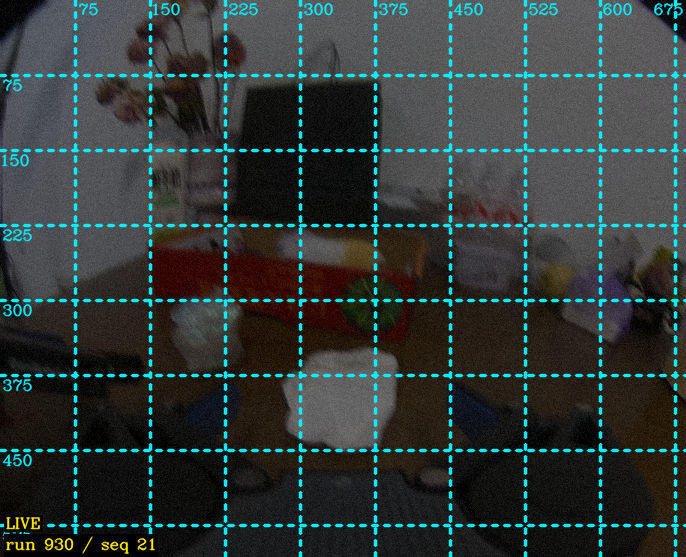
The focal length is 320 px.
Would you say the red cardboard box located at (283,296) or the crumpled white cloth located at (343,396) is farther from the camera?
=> red cardboard box
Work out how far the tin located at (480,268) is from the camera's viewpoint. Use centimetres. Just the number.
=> 48.5
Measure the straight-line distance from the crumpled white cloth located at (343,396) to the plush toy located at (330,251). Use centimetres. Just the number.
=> 18.9
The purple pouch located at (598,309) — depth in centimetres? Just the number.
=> 34.3
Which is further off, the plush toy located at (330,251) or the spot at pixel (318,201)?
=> spot at pixel (318,201)
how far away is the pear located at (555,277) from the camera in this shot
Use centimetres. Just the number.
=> 42.6
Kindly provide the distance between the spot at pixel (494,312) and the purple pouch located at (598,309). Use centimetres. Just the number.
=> 16.3
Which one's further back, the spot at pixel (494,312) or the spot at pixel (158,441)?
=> spot at pixel (494,312)
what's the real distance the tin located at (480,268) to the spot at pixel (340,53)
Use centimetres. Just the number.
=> 51.1
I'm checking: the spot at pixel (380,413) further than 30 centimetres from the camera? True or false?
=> False.
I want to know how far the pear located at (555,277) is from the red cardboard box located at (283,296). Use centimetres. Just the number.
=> 41.4
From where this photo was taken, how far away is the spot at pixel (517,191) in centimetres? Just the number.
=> 51.4
